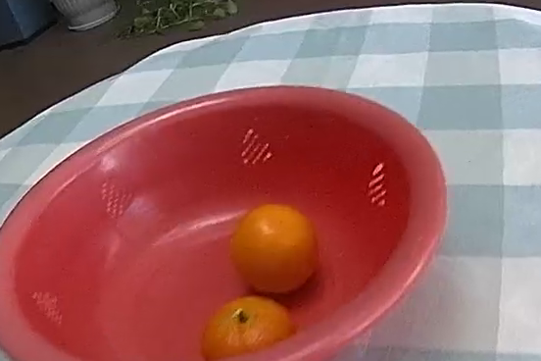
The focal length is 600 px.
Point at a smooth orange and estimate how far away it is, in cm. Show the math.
Pixel: (273, 236)
Opposite edges: (230, 249), (317, 249)
Span in pixels = 317 - 230 = 87 px
Real span ≈ 3.7 cm
Depth = focal length * real span / span in pixels = 600 * 3.7 / 87 = 25.5 cm
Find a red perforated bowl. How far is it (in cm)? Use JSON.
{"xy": [105, 276], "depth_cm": 30.3}
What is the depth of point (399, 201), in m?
0.237
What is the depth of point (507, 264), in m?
0.244
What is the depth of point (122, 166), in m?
0.315
